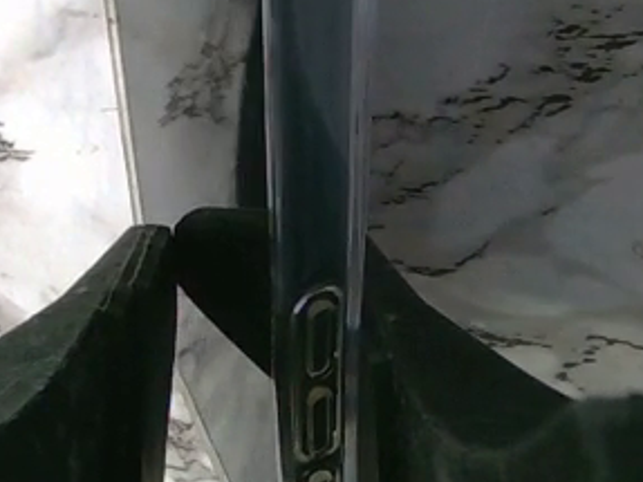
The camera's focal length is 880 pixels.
1. Depth to pixel <375, 310>, please. A rough figure will do. Tell me briefly.
Its depth is about 10 centimeters.
2. Depth to pixel <222, 52>, please. A rough figure will do. Tell me briefly.
Its depth is about 15 centimeters.
3. Depth to pixel <28, 355>, please. A rough figure will do. Tell me briefly.
Its depth is about 9 centimeters.
4. Depth to pixel <606, 319>, please. A rough figure will do. Tell me briefly.
Its depth is about 14 centimeters.
5. Depth to pixel <565, 211>, please. A rough figure will do. Tell me briefly.
Its depth is about 13 centimeters.
6. Depth to pixel <480, 128>, please. A rough figure will do. Tell me briefly.
Its depth is about 13 centimeters.
7. What's the depth to pixel <550, 292>? A rough figure will do. Tell me briefly.
About 14 centimeters.
